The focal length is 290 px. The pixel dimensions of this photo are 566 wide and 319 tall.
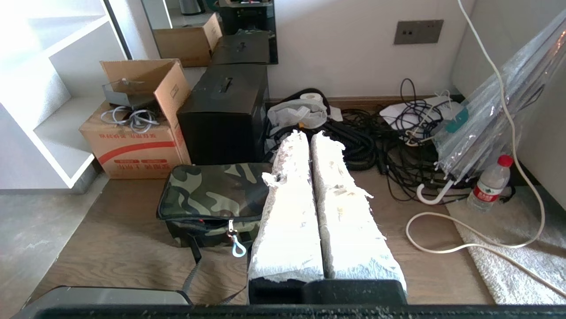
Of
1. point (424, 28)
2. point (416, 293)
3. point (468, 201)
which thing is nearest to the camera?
point (416, 293)

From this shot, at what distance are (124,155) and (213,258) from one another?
0.503 m

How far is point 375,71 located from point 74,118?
1.318 metres

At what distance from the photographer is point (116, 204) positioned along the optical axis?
1.005 meters

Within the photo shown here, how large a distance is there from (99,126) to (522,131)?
4.161 feet

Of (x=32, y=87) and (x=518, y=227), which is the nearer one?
(x=518, y=227)

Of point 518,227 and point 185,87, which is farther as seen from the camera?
point 185,87

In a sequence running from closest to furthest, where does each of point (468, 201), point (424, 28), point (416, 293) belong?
point (416, 293) < point (468, 201) < point (424, 28)

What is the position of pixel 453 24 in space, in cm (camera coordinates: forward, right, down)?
(111.5, 66.9, -54.8)

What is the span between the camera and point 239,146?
1.027 meters

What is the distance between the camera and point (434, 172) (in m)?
1.027

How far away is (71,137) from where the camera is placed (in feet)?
3.608

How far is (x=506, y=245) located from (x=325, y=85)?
0.896 meters

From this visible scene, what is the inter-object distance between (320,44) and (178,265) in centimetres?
98.0

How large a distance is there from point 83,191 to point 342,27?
3.859 feet

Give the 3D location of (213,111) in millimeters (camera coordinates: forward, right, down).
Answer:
(941, -234, -168)

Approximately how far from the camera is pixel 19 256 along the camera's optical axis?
0.863 metres

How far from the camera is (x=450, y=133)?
0.834m

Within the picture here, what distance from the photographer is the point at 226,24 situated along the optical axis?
1.134 metres

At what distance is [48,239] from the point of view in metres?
0.907

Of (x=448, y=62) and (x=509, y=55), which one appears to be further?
(x=448, y=62)

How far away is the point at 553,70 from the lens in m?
0.679

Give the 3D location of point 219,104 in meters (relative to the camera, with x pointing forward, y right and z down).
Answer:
(0.974, -0.222, -0.198)
